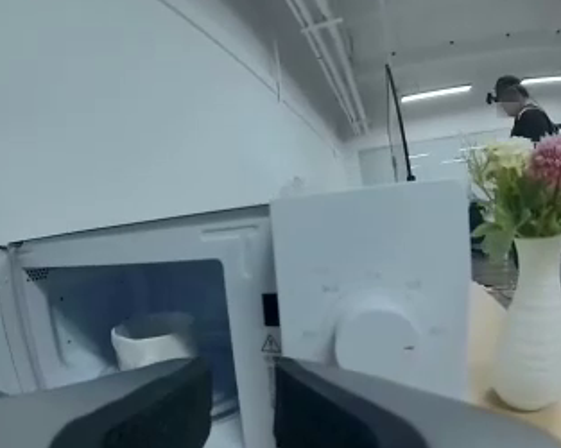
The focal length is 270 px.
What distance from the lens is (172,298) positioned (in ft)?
1.644

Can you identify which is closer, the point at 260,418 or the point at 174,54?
the point at 260,418

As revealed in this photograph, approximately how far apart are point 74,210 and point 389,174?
16.617 feet

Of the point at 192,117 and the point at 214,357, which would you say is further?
the point at 192,117

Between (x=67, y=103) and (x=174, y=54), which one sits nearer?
(x=67, y=103)

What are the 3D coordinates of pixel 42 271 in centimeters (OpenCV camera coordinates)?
(-30.6, 6.3, 26.8)

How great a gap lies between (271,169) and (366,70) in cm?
379.7

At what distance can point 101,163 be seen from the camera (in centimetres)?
78.3

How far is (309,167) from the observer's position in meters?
2.953

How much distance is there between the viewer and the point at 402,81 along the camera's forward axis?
447.3 cm

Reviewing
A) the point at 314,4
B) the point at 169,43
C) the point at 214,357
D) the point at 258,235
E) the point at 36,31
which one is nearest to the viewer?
the point at 258,235

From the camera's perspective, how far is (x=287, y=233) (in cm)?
13.5

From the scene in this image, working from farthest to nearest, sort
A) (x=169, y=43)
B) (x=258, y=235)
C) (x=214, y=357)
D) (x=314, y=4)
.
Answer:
(x=314, y=4) → (x=169, y=43) → (x=214, y=357) → (x=258, y=235)

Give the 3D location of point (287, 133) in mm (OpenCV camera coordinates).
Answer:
(77, -849, 2469)

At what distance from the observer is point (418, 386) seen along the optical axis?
0.122 m

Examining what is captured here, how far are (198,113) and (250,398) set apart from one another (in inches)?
53.93

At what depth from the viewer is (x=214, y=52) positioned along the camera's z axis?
4.754ft

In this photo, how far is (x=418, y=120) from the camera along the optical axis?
4640 millimetres

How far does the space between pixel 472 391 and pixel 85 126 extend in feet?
3.738

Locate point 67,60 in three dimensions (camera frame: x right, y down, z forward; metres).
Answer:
(-0.689, -0.553, 0.646)

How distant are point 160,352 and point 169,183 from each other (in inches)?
37.60

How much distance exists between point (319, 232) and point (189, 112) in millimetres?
1314

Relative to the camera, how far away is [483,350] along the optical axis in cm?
39.0
